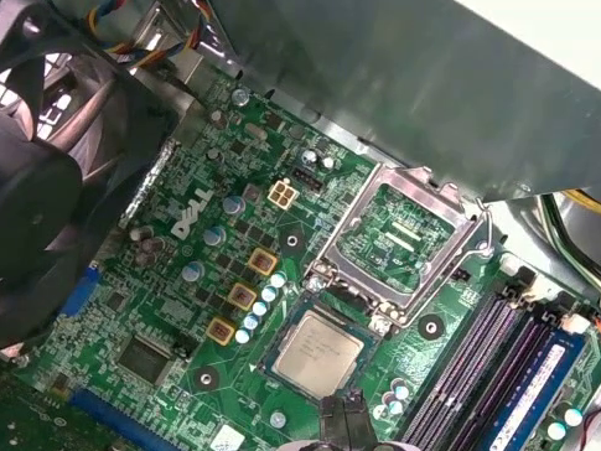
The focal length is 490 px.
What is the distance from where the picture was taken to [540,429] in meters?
0.217

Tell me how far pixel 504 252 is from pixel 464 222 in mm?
38

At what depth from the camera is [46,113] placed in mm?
156

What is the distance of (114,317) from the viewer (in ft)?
0.755

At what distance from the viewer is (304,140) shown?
0.227m

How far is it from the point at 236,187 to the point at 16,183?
0.117 metres

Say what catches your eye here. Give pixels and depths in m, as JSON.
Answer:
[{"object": "cpu", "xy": [317, 350], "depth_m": 0.220}, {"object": "motherboard", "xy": [167, 294], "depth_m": 0.229}]

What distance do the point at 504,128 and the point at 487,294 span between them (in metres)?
0.119

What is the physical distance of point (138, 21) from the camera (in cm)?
18.5

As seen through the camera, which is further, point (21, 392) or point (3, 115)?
point (21, 392)

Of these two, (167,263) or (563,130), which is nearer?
(563,130)

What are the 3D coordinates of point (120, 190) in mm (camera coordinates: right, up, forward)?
(-65, 13, 178)

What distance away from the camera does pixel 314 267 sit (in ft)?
0.726

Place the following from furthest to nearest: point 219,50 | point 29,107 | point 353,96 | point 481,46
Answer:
point 219,50 > point 353,96 > point 29,107 > point 481,46

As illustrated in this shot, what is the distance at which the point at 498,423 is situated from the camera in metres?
0.211

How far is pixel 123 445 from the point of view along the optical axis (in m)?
0.208

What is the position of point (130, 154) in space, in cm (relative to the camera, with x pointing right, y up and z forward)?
(-5.9, 2.5, 17.1)

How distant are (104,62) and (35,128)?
0.025 m
